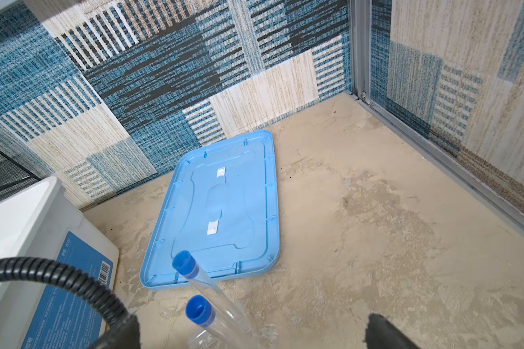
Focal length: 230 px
Question: Determine the physical width of the blue lid at [200, 312]. In mm, please. Roughly is fine. Reply in plain English.
Answer: It's about 21 mm across.

Question: Depth to the blue lid at [200, 312], please. In mm, please. Roughly is fine. Reply in plain English.
Answer: Roughly 156 mm.

